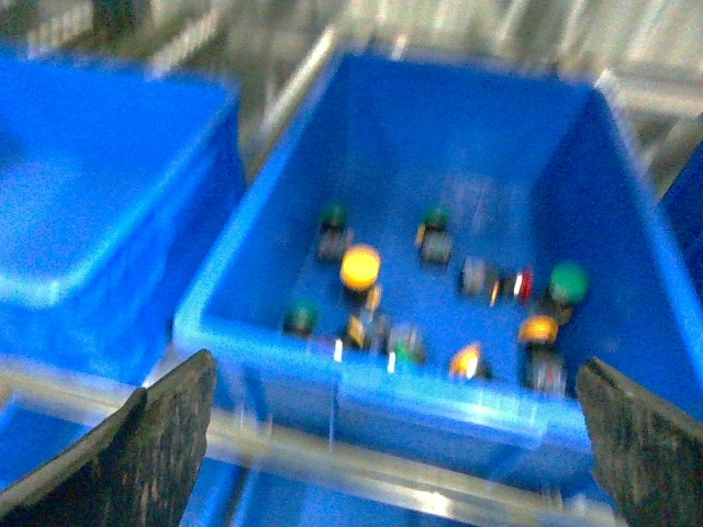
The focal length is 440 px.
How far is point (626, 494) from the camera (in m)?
0.085
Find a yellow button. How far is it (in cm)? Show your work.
Pixel: (363, 260)
Edge pixels: (342, 268), (379, 268)
Size in the image = 379 - 342 = 37 px
Real size ≈ 4.1 cm
Distance = focal length × real size / size in the image = 440 × 4.1 / 37 = 48.8 cm
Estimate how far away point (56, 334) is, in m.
0.332
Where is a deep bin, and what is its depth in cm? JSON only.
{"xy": [528, 159], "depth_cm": 65.3}
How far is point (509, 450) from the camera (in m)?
0.292
